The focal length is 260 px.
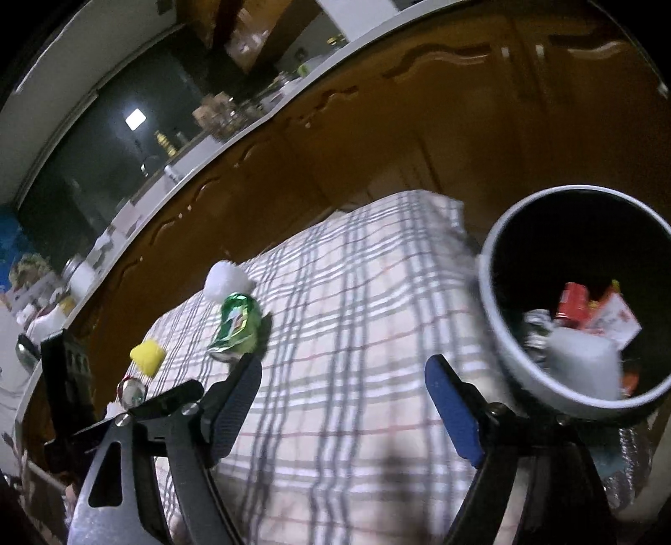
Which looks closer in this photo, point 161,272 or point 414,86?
point 414,86

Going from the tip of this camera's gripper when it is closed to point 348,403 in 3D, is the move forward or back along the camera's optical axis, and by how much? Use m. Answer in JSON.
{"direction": "forward", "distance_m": 0.054}

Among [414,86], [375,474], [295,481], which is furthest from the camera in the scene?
[414,86]

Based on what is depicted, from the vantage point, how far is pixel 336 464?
0.149m

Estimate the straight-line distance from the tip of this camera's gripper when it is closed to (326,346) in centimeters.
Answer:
11.1

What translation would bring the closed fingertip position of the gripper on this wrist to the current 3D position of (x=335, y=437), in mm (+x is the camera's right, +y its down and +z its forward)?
(-6, 73, 37)

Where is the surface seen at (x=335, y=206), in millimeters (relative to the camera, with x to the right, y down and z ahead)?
(-39, -505, 1537)

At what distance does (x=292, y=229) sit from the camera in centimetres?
154.4

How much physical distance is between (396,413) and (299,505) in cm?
10.2

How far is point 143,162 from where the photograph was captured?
53.71 inches

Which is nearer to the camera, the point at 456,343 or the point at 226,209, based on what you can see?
the point at 456,343

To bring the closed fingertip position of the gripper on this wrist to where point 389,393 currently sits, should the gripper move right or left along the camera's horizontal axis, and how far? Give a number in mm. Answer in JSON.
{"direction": "right", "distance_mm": 33}

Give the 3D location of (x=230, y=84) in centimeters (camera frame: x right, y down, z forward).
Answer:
(-90.2, -165.2, 146.1)

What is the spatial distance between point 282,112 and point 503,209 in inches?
43.70

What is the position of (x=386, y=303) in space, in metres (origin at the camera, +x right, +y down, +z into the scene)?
(0.040, 0.014, 0.231)

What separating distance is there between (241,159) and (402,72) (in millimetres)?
1077

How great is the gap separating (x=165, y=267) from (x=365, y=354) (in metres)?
1.483

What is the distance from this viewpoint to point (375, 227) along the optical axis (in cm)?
31.9

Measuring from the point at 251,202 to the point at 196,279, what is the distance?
0.560 meters

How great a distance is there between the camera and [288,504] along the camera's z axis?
139mm

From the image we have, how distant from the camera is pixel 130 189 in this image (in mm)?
1383

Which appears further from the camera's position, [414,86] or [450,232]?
[414,86]

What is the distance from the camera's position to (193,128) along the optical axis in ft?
4.763

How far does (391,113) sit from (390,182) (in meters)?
0.321

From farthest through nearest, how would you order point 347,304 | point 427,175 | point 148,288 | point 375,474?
point 148,288
point 427,175
point 347,304
point 375,474

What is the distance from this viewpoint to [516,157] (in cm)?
42.2

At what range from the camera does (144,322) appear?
1.263m
